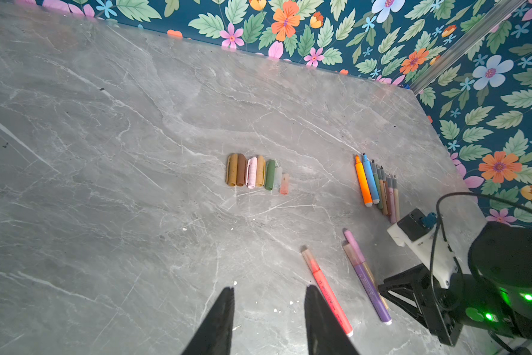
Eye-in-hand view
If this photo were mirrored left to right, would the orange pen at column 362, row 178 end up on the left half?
yes
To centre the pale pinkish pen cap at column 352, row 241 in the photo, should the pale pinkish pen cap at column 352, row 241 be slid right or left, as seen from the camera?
left
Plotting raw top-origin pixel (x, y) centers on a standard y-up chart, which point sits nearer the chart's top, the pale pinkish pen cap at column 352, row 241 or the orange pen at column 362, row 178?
the pale pinkish pen cap
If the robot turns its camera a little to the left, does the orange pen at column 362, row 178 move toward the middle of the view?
no
